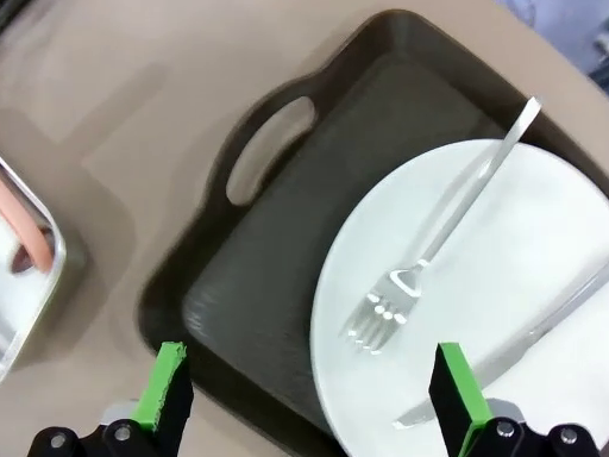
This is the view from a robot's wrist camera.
Going by depth from the camera, is the surface at column 431, row 77 the nearer one relative to the surface at column 325, row 417? Answer: no
Going by depth from the camera, is the surface at column 315, row 356 the nearer one relative to the surface at column 54, row 92? Answer: yes
is the surface at column 419, row 304 closer than 14 in to the camera Answer: yes
Could you work out the distance between the surface at column 431, row 77 and the surface at column 179, row 267 (inches)? Answer: 8.6
what depth is the surface at column 589, row 273 at
[inches] Answer: 10.3
Estimate how far from the lens the surface at column 179, row 267 is. [inches] Answer: 10.0
